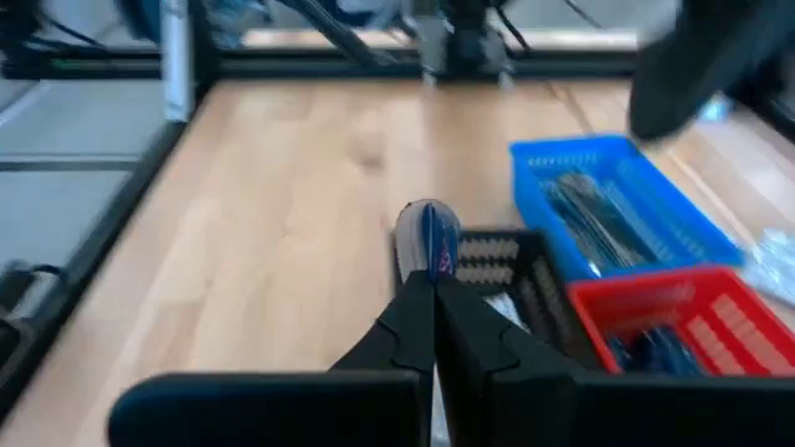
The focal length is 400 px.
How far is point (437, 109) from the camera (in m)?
0.51
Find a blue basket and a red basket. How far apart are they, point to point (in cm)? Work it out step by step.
Blue basket: at (688, 242), depth ≈ 30.2 cm
Red basket: at (699, 299), depth ≈ 26.8 cm
Difference across the image ≈ 4.0 cm
Depth difference = 30.2 − 26.8 = 3.4 cm
Total distance = √(difference across the image² + depth difference²) = √(4.0² + 3.4²) = 5.2 cm
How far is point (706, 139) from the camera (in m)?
0.47
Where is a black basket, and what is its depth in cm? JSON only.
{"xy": [506, 262], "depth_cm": 30.1}
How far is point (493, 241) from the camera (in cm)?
29.1
